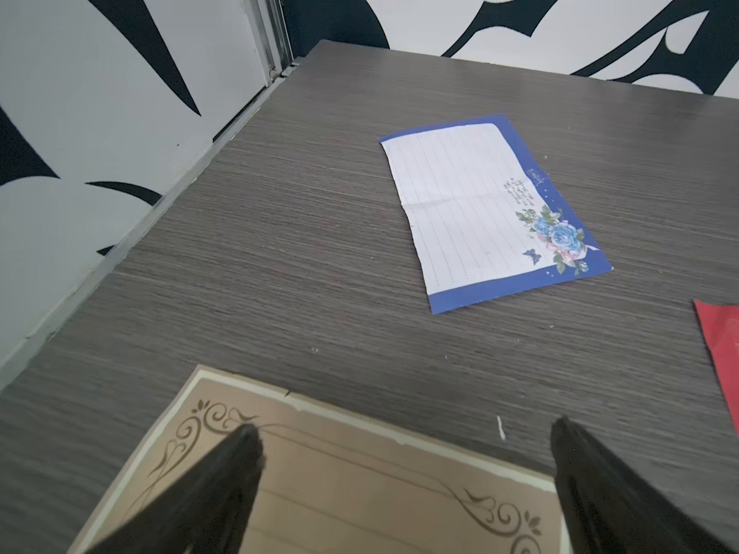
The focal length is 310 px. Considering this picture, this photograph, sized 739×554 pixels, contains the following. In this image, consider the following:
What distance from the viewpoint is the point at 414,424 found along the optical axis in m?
0.140

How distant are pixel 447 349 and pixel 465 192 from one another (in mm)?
114

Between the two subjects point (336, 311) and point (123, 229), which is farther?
point (123, 229)

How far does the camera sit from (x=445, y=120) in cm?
27.5

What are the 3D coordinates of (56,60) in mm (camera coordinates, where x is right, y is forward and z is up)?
(-213, 232, 139)

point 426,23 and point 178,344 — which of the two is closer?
point 178,344

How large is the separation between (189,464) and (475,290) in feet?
0.499

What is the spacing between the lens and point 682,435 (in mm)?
129

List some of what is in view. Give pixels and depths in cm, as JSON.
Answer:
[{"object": "tan letter paper", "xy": [358, 495], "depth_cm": 12.6}]

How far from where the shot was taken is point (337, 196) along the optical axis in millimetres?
224

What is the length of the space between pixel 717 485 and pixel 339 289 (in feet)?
0.630

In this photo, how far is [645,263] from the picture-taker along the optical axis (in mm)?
180

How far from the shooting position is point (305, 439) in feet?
0.454

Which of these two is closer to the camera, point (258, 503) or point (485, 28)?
point (258, 503)

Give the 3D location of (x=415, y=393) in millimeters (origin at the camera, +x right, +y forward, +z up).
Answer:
(23, 147, -51)

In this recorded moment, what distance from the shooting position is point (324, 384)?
0.152 meters

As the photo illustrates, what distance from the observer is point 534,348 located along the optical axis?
0.155m

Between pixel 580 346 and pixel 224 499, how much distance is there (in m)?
0.165
